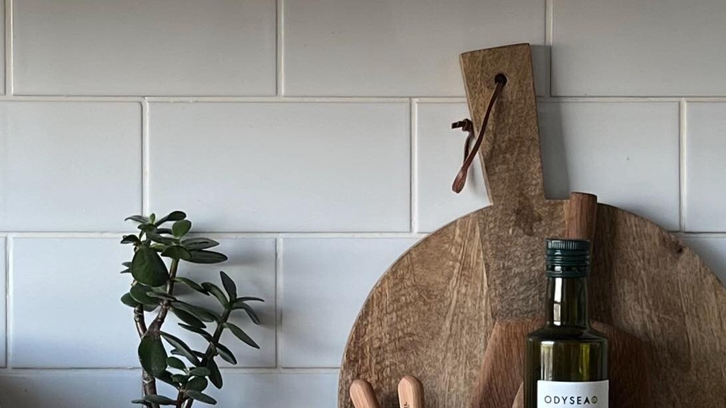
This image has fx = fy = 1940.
I'm wondering how far pixel (369, 390) is from the leather hanging loop at pixel (473, 138). Report lengths in metres.
Answer: They're about 0.21m apart.
What's the depth to the leather hanging loop? Report lengths in metres.
Answer: Roughly 1.44m.
Quick one: depth of pixel (515, 178)? Report lengths in metres.
Answer: Pixel (515, 178) sits about 1.43m away.
